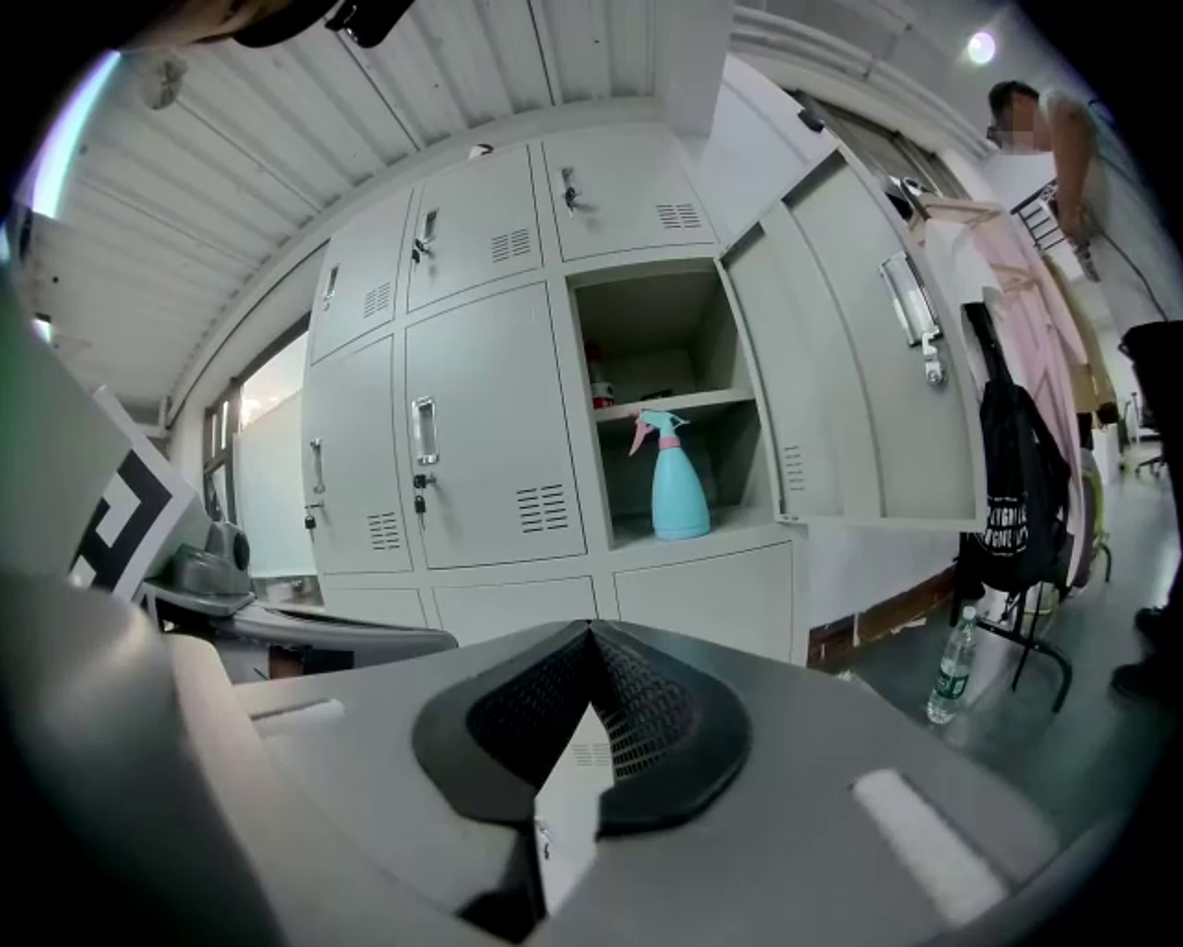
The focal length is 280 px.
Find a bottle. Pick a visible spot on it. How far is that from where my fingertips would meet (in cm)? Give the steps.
Where the fingertips would meet: pixel (574, 609), depth ~ 10.7 cm
Bottle: pixel (679, 504), depth ~ 37.1 cm
Ahead = object depth - fingertip depth = 37.1 - 10.7 = 26.4 cm
Right of the fingertips ~ 12.7 cm
Down from the fingertips ~ -1.7 cm
Total distance = sqrt(ahead**2 + right**2 + down**2) = sqrt(26.4**2 + 12.7**2 + (-1.7)**2) = 29.3 cm
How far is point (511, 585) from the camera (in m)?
0.378
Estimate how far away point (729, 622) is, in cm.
34.4
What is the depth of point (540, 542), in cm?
37.5
